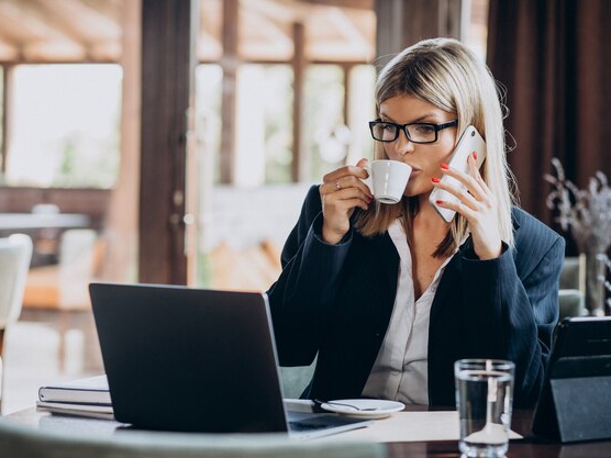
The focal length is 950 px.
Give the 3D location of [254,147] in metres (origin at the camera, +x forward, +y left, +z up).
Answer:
(4.63, 0.25, 0.40)

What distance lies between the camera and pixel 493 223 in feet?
5.57

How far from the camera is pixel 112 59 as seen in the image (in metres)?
4.71

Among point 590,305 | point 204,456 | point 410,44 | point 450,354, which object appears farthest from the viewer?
point 410,44

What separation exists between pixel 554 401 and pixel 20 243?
2890mm

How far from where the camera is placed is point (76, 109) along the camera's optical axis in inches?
190

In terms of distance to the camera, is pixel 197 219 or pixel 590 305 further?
pixel 197 219

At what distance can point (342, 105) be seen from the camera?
176 inches

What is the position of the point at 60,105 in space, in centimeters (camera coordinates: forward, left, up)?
(484, 124, 63)

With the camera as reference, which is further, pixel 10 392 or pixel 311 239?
pixel 10 392

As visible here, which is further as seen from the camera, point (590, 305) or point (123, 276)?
point (123, 276)

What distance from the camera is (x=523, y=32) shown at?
3.93m

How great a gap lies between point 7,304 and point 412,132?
244 centimetres

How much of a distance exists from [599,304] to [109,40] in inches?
107

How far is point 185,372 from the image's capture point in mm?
1258

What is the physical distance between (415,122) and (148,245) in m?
3.00

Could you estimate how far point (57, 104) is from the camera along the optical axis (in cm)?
484

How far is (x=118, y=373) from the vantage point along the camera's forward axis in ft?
4.34

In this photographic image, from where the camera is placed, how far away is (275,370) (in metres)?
1.18

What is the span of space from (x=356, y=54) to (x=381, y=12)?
23 centimetres

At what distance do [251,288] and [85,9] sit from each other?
1615 millimetres

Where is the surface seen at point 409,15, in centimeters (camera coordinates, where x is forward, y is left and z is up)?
(425, -47, 96)

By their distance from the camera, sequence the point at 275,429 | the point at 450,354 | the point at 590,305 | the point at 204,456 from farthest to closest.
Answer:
the point at 590,305
the point at 450,354
the point at 275,429
the point at 204,456
